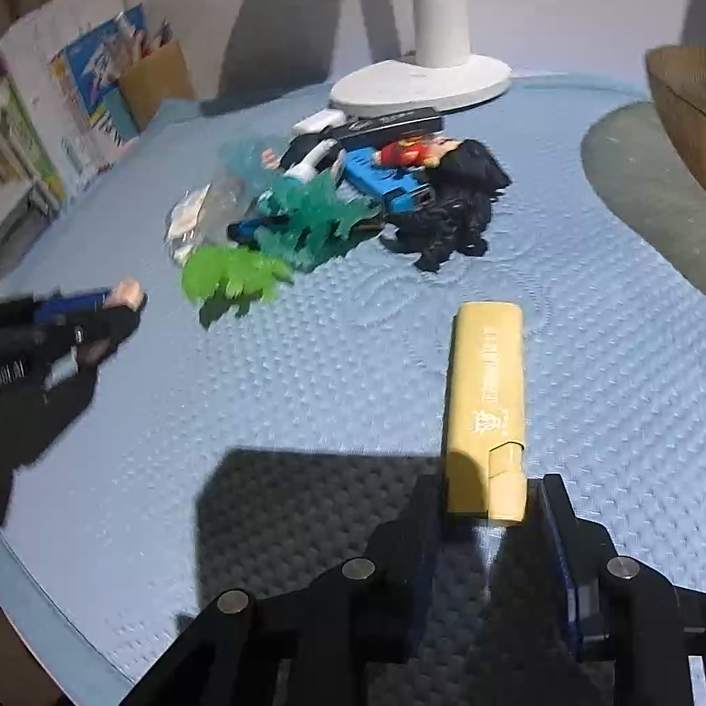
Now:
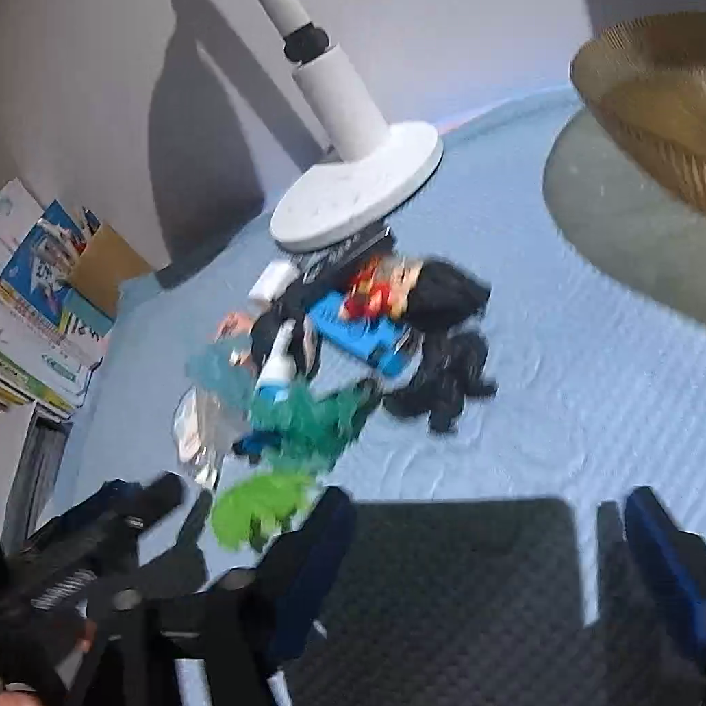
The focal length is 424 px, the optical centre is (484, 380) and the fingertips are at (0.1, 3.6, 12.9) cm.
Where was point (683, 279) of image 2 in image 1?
[675, 236]
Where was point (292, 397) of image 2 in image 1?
[311, 184]
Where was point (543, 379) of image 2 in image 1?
[529, 258]
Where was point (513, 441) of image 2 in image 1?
[486, 292]
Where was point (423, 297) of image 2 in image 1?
[455, 160]
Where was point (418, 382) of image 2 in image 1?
[424, 214]
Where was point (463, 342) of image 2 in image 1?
[476, 199]
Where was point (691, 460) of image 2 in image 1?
[637, 360]
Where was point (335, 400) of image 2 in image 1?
[346, 204]
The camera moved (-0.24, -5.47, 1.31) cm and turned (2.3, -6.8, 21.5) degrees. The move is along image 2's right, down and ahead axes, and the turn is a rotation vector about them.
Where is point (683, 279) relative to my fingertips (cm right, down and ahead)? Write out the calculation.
In image 1: (675, 236)
Lens distortion: too large to triangulate
Estimated depth ≈ 17.1 cm
Right of the camera ≈ 8.9 cm
Down from the camera ≈ -4.5 cm
From the fingertips = (right, down, depth) - fingertips = (8.9, -4.5, 17.1) - (0.1, 3.6, 12.9) = (8.8, -8.1, 4.2) cm
Is that point where the fingertips would close? no
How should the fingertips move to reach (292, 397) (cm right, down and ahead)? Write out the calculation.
In image 1: (311, 184)
Lens distortion: too large to triangulate
Estimated depth ≈ 15.1 cm
Right of the camera ≈ -7.4 cm
Down from the camera ≈ 0.6 cm
From the fingertips = (right, down, depth) - fingertips = (-7.4, 0.6, 15.1) - (0.1, 3.6, 12.9) = (-7.5, -3.0, 2.2) cm
Is that point where the fingertips would close? no
